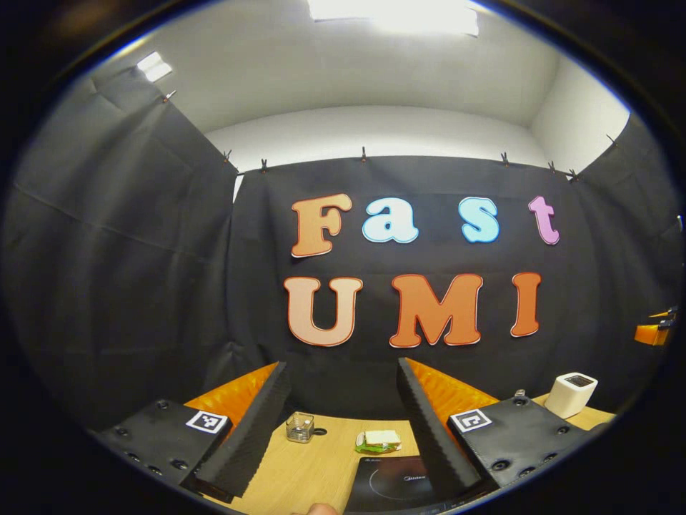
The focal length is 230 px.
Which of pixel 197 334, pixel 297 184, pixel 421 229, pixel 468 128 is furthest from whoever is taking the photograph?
pixel 468 128

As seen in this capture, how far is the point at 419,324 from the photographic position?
740mm

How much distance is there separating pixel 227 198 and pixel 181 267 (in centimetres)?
49.7

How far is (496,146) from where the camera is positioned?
1.374 metres

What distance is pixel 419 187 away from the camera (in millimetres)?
866

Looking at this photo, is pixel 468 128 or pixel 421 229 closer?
pixel 421 229

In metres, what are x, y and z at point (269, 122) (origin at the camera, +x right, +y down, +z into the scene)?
(-0.685, -1.457, 1.740)

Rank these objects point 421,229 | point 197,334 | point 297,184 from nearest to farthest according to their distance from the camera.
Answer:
1. point 197,334
2. point 421,229
3. point 297,184

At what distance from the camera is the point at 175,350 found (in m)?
0.504

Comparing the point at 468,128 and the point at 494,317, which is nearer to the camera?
the point at 494,317

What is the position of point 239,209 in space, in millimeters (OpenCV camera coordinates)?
(-489, -262, 987)

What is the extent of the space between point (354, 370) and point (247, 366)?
440mm

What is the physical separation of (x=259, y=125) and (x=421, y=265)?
2066 mm

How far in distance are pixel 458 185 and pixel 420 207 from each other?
217 millimetres

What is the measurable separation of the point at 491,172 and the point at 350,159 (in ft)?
2.192

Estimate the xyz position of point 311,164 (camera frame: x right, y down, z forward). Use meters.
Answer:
(-0.148, -0.510, 1.020)

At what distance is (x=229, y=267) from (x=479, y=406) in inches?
39.71

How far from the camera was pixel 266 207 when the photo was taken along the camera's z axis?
99.4 cm

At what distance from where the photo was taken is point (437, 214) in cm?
81.8

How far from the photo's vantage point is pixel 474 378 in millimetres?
643

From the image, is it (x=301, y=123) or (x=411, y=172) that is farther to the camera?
(x=301, y=123)

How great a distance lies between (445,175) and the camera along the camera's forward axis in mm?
854

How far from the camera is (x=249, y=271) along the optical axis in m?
0.931
